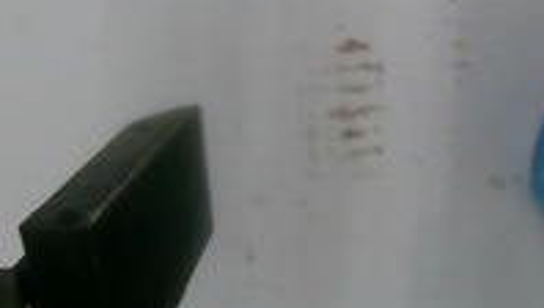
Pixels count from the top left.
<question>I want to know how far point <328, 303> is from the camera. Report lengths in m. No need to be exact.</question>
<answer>0.32</answer>
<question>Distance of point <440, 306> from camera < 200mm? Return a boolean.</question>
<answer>False</answer>
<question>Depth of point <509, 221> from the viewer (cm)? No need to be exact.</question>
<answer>30</answer>
